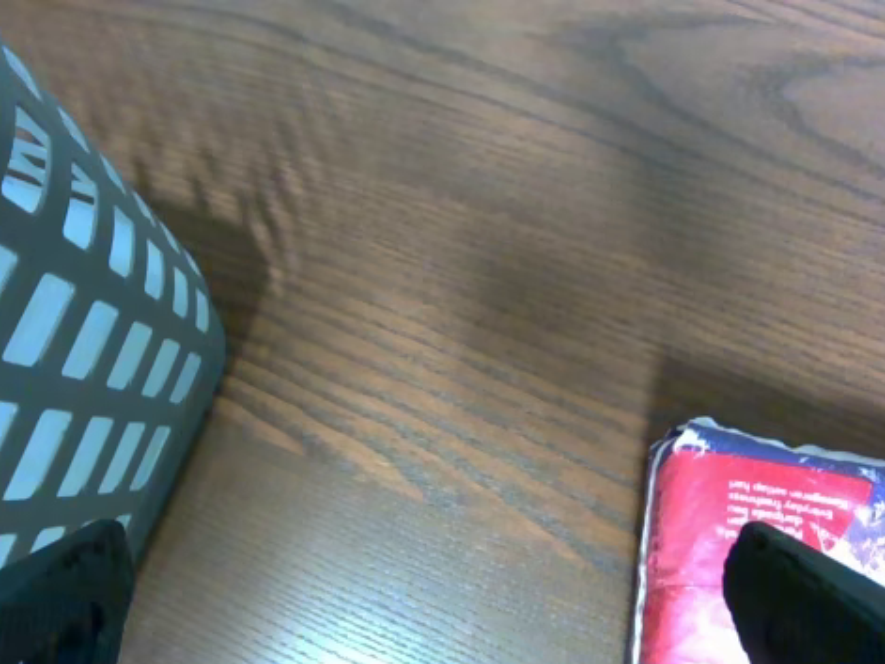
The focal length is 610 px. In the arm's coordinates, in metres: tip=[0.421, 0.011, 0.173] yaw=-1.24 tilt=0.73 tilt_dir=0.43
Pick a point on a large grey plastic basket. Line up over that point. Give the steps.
Large grey plastic basket: at (23, 330)
Spot straight below the gripper: (457, 525)
Gap right in the image: about -0.104 m
Gap up in the image: about 0.049 m
Image right, in the arm's axes = (cos(yaw), sin(yaw)) = (cos(-1.24), sin(-1.24)) = (0.325, -0.946)
Image up, in the arm's axes = (-sin(yaw), cos(yaw)) = (0.946, 0.325)
Move = gap right * image right + gap up * image up = -0.104 * (0.325, -0.946) + 0.049 * (0.946, 0.325) = (0.013, 0.114) m
Goal = tip + move = (0.421, 0.011) + (0.013, 0.114) = (0.434, 0.125) m
Distance to move = sqrt(0.013^2 + 0.114^2) = 0.115 m
Lined up already (within 0.02 m)? 0.115 >= 0.02, so no
